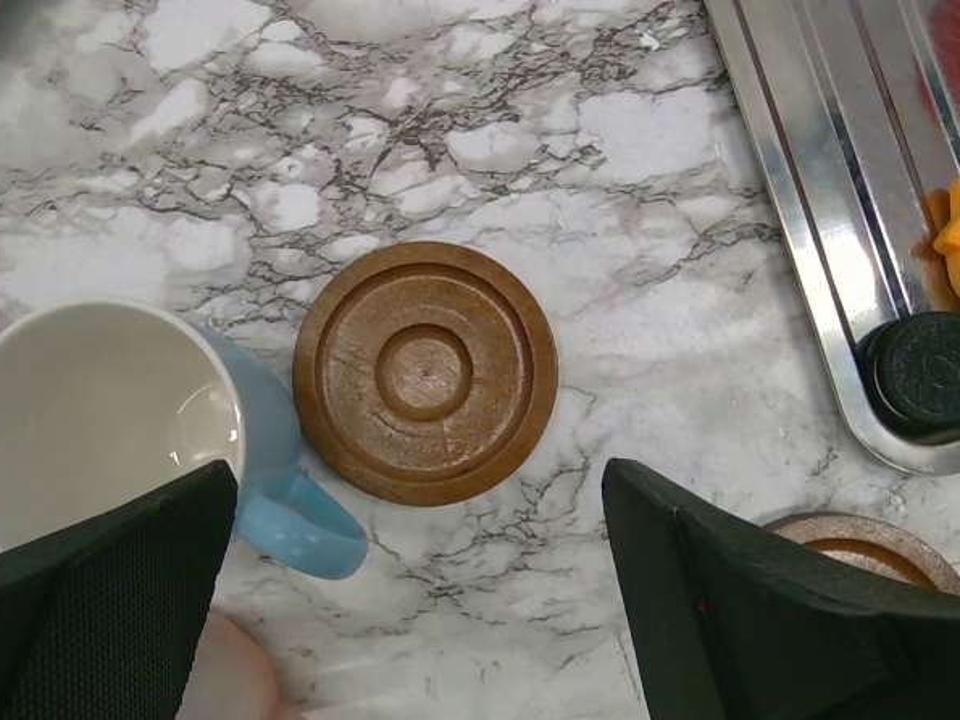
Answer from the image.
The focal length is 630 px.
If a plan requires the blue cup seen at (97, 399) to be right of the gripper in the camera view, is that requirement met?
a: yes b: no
b
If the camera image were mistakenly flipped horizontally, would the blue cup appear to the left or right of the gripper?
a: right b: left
a
